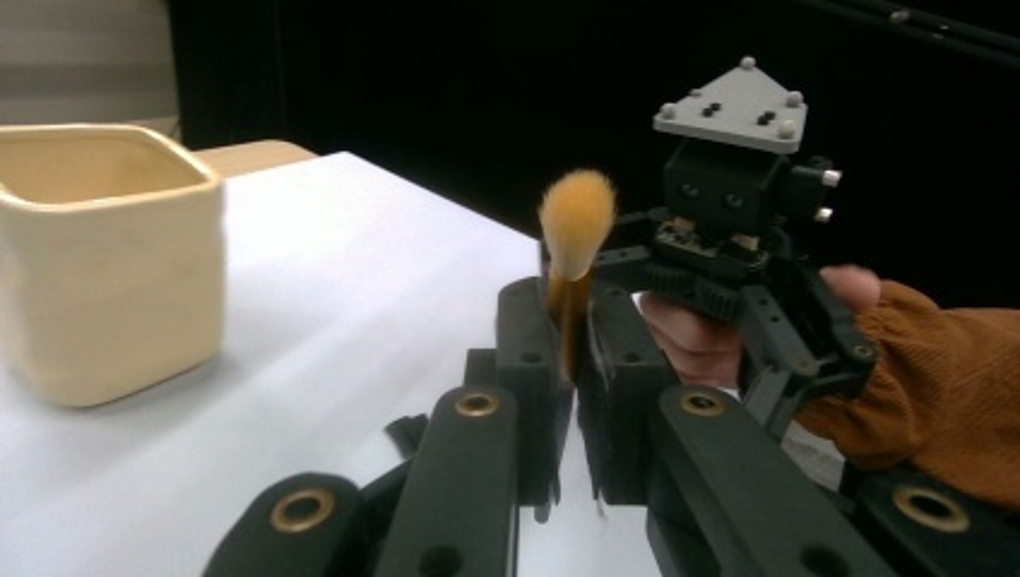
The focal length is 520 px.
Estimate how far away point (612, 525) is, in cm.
28.0
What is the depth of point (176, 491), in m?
0.228
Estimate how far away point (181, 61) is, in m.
1.191
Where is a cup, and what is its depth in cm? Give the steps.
Pixel: (121, 332)
Edge pixels: (113, 126), (113, 400)
Size in pixels = 400 - 126 = 274 px
Actual size ≈ 13.6 cm
Depth = focal length * actual size / size in pixels = 520 * 13.6 / 274 = 25.8 cm
